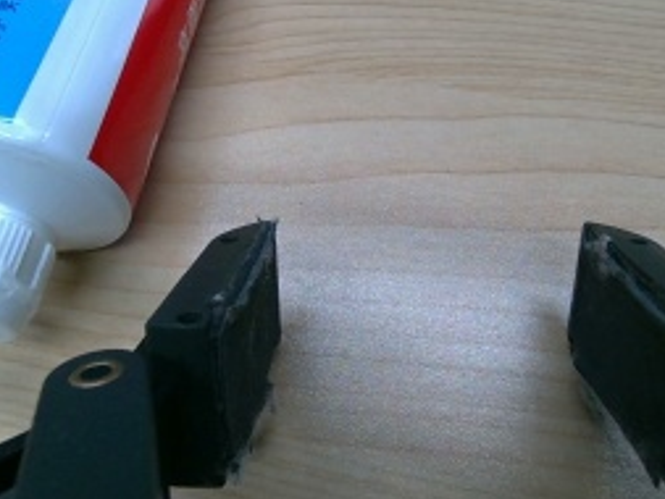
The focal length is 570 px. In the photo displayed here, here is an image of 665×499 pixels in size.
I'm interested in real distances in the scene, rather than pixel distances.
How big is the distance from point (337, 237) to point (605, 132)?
0.225ft

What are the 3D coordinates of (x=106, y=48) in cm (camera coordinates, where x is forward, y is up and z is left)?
(10.6, 3.6, 4.1)

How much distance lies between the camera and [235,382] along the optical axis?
2.93 inches

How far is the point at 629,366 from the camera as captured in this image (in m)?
0.08

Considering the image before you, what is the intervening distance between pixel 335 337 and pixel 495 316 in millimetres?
32

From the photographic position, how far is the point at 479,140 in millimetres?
130

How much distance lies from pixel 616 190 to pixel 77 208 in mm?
109

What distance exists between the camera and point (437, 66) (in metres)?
0.14

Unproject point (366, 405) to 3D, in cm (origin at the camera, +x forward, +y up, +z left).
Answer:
(10.3, -2.8, -0.6)

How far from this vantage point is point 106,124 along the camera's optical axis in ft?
0.34

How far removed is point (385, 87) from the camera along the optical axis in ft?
0.46

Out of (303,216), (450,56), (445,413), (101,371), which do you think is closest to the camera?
(101,371)

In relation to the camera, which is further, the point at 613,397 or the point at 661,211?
the point at 661,211

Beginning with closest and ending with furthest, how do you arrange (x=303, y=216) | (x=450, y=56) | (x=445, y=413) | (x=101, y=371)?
(x=101, y=371) → (x=445, y=413) → (x=303, y=216) → (x=450, y=56)

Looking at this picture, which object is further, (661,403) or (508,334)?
(508,334)

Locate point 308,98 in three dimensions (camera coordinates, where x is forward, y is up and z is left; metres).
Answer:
(0.138, 0.036, 0.005)

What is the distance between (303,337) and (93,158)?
4.8cm

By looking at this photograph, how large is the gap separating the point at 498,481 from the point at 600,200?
6.4 centimetres

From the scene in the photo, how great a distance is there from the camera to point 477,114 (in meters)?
0.13

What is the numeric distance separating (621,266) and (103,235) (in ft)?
0.30

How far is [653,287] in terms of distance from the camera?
73mm

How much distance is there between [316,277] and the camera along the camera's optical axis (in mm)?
116

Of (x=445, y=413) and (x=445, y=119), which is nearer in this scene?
(x=445, y=413)
